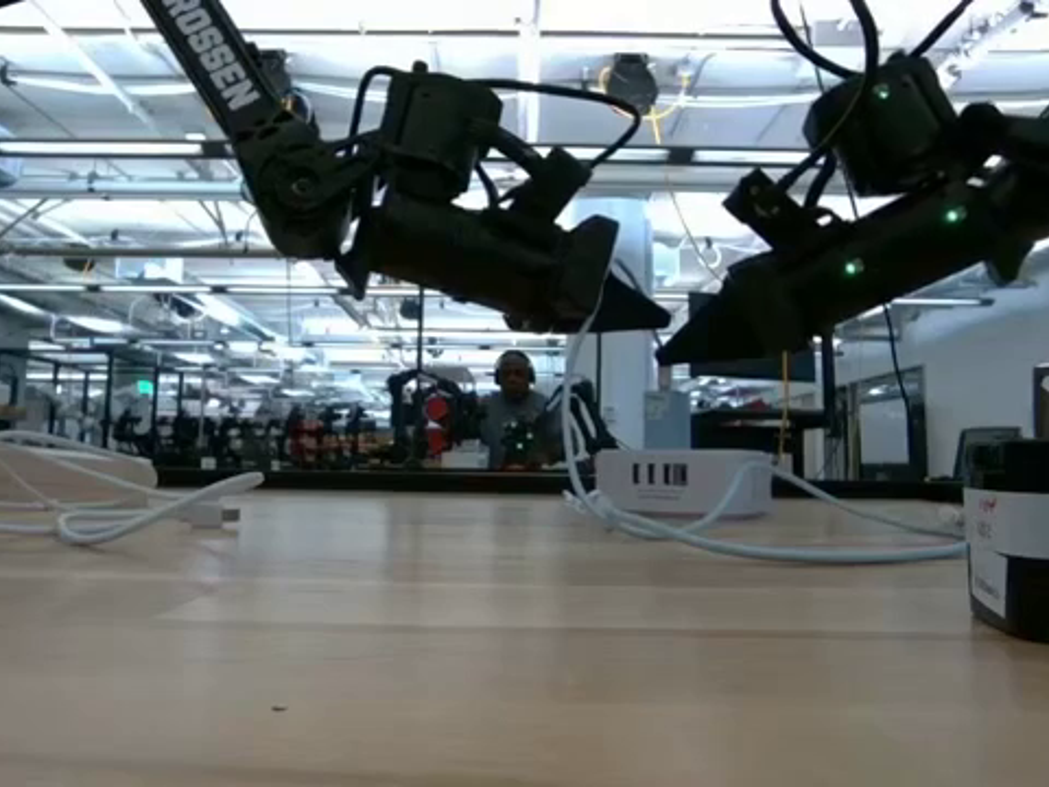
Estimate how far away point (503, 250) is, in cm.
44.3
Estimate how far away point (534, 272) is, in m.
0.45
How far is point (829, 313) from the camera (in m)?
0.44
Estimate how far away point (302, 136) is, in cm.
41.8
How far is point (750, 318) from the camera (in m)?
0.40
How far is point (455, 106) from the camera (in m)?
0.45
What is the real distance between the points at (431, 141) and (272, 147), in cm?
9.6
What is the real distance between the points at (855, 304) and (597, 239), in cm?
17.6
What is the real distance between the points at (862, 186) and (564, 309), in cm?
22.1
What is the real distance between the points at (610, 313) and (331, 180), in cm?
19.1
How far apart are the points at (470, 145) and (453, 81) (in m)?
0.04
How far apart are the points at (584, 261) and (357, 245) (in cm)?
14.7
